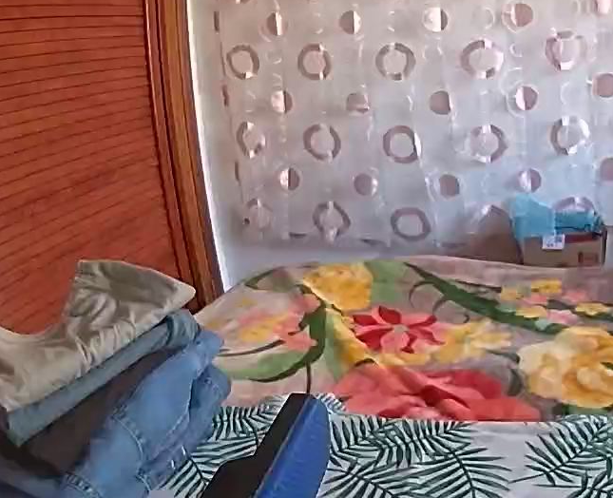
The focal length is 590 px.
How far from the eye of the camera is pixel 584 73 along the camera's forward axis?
71.19 inches

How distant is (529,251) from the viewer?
185.8 centimetres

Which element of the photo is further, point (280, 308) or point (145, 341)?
point (280, 308)

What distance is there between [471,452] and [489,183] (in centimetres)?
171.4

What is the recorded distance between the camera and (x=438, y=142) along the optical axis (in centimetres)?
207.1

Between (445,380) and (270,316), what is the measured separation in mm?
452

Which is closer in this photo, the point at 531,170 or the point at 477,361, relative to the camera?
the point at 477,361

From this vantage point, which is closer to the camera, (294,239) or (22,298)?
(22,298)

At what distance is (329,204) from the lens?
7.551 feet

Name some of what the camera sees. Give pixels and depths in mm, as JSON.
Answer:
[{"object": "wooden wardrobe", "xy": [39, 65], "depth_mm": 1002}, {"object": "floral blanket", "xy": [532, 330], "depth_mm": 1164}]

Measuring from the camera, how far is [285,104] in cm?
224.4

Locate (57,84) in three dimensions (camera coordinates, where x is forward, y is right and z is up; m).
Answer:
(1.055, -0.502, 0.309)

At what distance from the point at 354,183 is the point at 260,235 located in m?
0.473

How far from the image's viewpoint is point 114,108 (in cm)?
122.6

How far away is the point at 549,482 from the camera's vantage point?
40.7cm

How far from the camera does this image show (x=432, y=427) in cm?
51.3

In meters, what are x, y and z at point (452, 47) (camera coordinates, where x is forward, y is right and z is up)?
(1.954, 0.485, 0.711)

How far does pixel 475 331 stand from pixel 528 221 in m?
0.902
